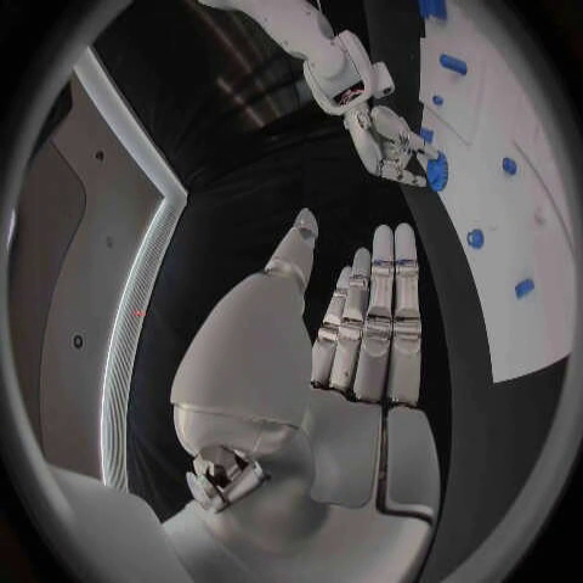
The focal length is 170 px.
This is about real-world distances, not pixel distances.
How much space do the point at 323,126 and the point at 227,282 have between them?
1086 millimetres

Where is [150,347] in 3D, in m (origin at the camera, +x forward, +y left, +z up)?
(0.770, 0.884, -0.272)

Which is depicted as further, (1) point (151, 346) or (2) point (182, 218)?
(2) point (182, 218)

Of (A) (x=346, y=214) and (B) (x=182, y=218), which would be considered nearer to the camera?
(A) (x=346, y=214)

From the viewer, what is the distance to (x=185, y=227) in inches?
42.97

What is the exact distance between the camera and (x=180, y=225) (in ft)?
3.775

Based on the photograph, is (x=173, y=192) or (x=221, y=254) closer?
(x=221, y=254)

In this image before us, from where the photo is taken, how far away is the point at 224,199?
102.1cm

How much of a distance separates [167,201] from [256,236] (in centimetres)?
105.2

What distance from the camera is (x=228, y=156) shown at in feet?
3.890

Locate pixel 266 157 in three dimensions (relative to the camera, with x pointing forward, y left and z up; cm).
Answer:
(105.8, 20.2, 79.4)

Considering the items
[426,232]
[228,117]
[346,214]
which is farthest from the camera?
[228,117]

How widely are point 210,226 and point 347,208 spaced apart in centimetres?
81.9

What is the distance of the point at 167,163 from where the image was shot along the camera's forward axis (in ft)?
3.214

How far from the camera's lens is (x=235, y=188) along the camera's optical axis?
1025mm

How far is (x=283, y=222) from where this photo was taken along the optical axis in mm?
743

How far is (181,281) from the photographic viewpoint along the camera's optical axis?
85.7cm

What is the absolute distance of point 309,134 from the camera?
0.978 m

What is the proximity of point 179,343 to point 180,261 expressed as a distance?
0.471 m

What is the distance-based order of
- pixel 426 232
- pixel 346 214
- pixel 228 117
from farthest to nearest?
pixel 228 117
pixel 346 214
pixel 426 232

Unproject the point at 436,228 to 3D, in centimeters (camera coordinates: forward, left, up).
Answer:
(22.0, -24.9, 8.9)

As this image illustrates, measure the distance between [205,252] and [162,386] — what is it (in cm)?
64.4

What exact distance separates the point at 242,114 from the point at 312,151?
58.3cm
